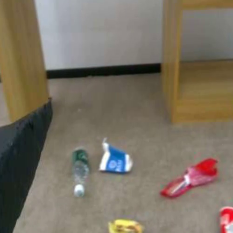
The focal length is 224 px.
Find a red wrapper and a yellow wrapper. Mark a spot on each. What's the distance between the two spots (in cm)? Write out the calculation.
Red wrapper: pixel (191, 176), depth ≈ 76.9 cm
Yellow wrapper: pixel (126, 230), depth ≈ 64.2 cm
Difference in the image plane ≈ 23.9 cm
Depth difference = 76.9 − 64.2 = 12.7 cm
Straight-line distance = √(difference in the image plane² + depth difference²) = √(23.9² + 12.7²) = 27.1 cm
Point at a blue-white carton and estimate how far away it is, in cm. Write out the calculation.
Pixel: (115, 161)
Opposite edges: (103, 155), (131, 159)
Size in the image = √((131 − 103)² + (159 − 155)²) = 28 px
Actual size ≈ 11.2 cm
Depth = focal length × actual size ÷ size in the image = 224 × 11.2 ÷ 28 = 89.6 cm
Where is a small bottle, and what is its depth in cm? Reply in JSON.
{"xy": [80, 170], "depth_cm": 81.4}
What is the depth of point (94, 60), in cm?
145.1
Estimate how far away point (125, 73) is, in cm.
147.7
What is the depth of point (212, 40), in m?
1.405
